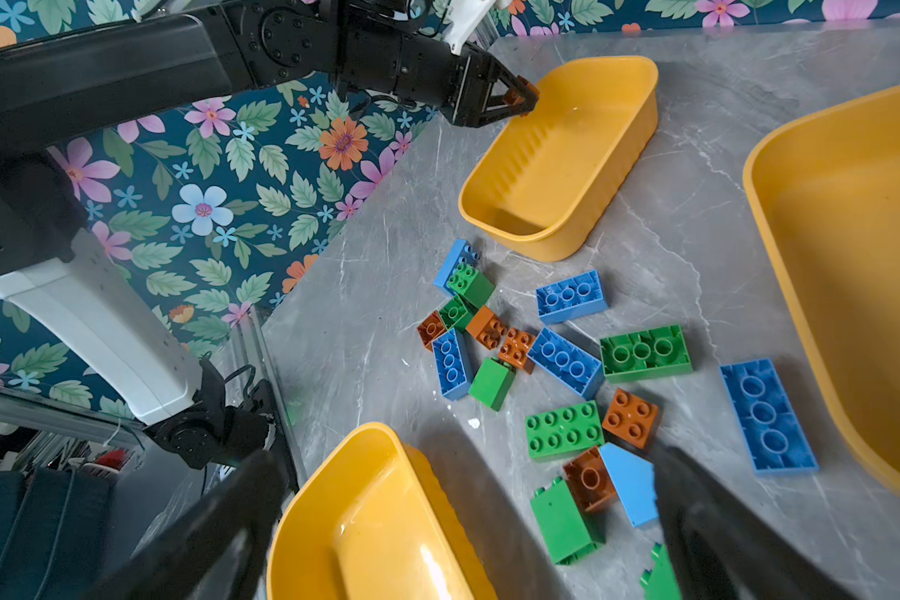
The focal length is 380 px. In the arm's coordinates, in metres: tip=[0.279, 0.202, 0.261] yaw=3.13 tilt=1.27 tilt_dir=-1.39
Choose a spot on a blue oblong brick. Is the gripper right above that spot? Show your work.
Blue oblong brick: at (769, 416)
Going straight down, the gripper lands at: (652, 561)
Gap right in the picture ≈ 0.098 m
Gap up in the picture ≈ 0.064 m
Picture right, in the arm's axes = (cos(yaw), sin(yaw)) = (cos(3.13), sin(3.13)) = (-1.000, 0.012)
Picture up, in the arm's axes = (-sin(yaw), cos(yaw)) = (-0.012, -1.000)
Move = gap right × picture right + gap up × picture up = 0.098 × (-1.000, 0.012) + 0.064 × (-0.012, -1.000) = (-0.099, -0.063) m
Goal = tip + move = (0.279, 0.202) + (-0.099, -0.063) = (0.180, 0.139) m
Distance to move = √((-0.099)² + (-0.063)²) = 0.117 m
Lined up (within 0.02 m)? 0.117 ≥ 0.02, so no
